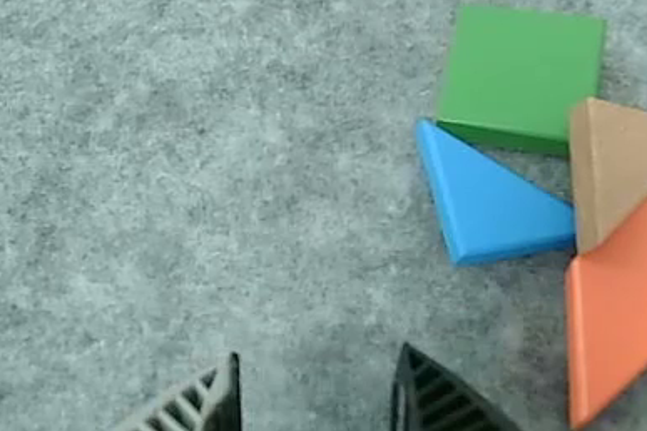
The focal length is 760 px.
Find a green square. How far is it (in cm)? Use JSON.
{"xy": [520, 64], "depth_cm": 16.9}
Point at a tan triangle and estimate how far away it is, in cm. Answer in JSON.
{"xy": [626, 147], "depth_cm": 15.2}
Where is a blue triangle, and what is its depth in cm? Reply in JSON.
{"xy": [495, 214], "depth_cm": 15.3}
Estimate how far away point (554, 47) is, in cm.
17.0
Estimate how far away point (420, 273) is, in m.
0.158
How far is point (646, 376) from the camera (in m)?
0.149
